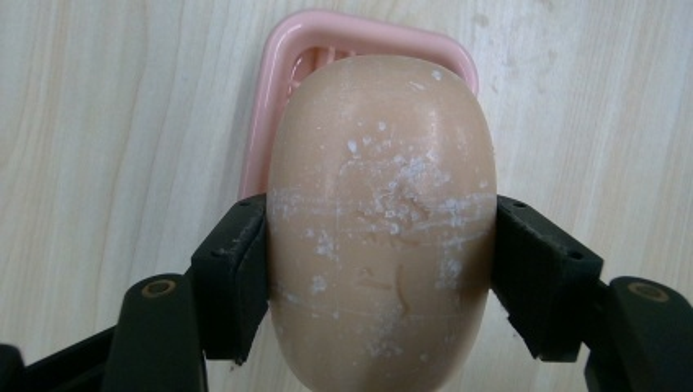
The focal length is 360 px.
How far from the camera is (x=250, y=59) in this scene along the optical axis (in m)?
0.16

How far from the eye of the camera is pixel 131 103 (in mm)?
162

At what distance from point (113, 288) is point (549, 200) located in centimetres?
21.6

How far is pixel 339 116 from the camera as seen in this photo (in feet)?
0.24

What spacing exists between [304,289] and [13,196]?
0.552ft

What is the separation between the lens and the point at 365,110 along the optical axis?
0.244ft

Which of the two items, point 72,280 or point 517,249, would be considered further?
point 72,280

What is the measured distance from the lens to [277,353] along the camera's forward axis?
0.17 meters

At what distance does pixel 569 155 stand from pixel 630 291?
132 millimetres

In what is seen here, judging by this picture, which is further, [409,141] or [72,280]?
[72,280]

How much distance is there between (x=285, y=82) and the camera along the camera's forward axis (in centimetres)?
13.9

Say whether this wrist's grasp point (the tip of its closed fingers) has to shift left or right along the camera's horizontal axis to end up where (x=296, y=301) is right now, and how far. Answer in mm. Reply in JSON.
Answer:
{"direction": "left", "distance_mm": 21}

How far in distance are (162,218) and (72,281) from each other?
5.2 cm

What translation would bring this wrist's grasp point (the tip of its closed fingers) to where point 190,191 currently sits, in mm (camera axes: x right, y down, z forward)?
(-83, -10, 53)

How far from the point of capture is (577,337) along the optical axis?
0.07 metres

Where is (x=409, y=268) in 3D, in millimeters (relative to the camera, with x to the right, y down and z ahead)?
(13, 15, 75)

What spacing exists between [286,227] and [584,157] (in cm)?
16.6

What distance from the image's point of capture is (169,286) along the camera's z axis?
0.215 ft

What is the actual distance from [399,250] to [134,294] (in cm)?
5.1

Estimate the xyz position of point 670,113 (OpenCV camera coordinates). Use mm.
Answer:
(163, -42, 177)

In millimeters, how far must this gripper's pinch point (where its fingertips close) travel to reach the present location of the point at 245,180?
56

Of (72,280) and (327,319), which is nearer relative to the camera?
(327,319)

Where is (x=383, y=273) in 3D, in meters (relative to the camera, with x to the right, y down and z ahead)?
(0.008, 0.016, 0.074)

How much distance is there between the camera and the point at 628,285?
0.215 ft

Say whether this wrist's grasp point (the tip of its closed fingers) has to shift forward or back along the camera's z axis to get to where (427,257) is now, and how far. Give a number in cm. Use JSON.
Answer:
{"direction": "back", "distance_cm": 3.8}
